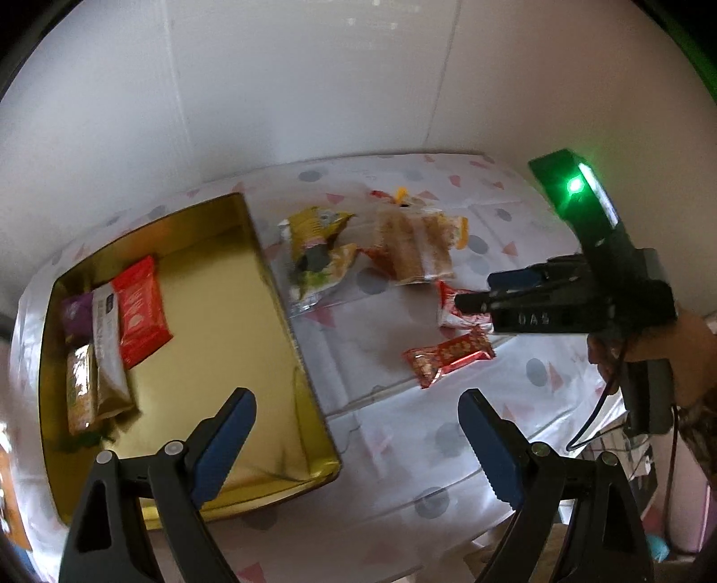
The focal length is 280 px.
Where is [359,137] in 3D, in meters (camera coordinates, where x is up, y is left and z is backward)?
(0.272, -0.003, -0.375)

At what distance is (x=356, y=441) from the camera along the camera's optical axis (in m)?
0.191

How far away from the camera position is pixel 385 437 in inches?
7.69

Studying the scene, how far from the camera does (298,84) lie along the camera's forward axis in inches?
10.46

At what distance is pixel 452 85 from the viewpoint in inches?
12.76

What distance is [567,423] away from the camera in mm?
205

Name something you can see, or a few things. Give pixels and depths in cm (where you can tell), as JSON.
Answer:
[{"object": "white cloth", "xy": [448, 448], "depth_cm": 19.3}, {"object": "red-and-white wafer pack", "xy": [453, 309]}, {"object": "gold tin box", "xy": [282, 325]}, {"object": "brown cracker pack", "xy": [414, 247], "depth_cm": 24.3}, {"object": "yellow-green pack", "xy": [313, 255], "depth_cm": 23.8}, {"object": "small red foil pack", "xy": [448, 356], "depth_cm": 21.6}]

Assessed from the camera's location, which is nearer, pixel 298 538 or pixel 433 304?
pixel 298 538

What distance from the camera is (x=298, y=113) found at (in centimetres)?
30.5

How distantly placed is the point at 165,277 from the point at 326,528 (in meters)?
0.283

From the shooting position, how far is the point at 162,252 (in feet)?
0.823

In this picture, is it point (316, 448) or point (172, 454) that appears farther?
point (316, 448)

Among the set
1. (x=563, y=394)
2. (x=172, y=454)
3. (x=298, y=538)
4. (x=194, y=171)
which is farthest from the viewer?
(x=194, y=171)

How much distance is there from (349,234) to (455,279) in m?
0.124

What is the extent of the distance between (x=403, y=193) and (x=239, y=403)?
28.6cm

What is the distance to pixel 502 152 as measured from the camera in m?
0.487

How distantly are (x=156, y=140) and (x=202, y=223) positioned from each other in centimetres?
16.6

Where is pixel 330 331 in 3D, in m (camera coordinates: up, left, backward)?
(-0.019, 0.023, -0.236)
